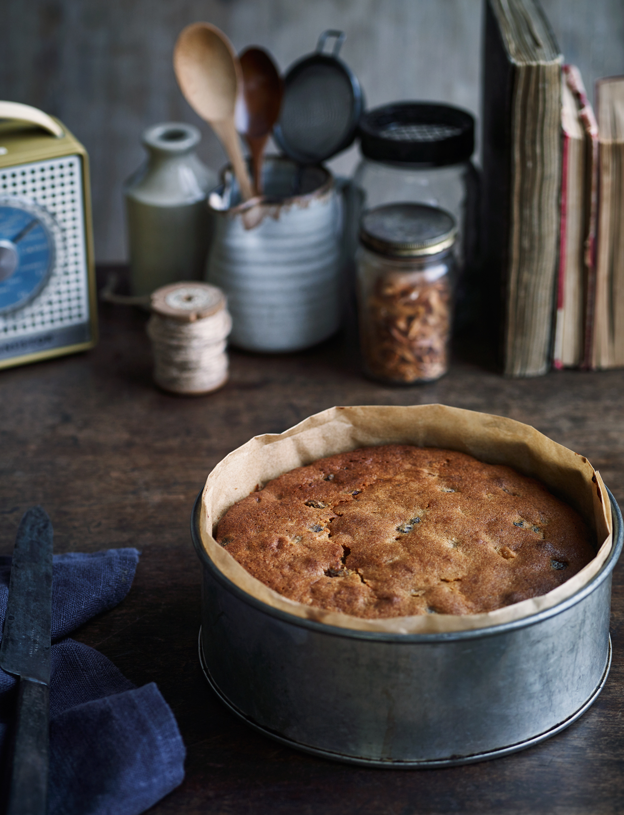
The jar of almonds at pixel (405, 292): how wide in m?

0.062

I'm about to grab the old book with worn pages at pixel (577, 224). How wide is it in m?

0.023

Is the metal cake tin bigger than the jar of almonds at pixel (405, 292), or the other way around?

metal cake tin

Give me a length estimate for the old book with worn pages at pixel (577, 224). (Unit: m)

0.200

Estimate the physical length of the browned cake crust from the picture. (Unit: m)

0.191

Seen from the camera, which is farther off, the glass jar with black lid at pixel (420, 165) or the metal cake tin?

glass jar with black lid

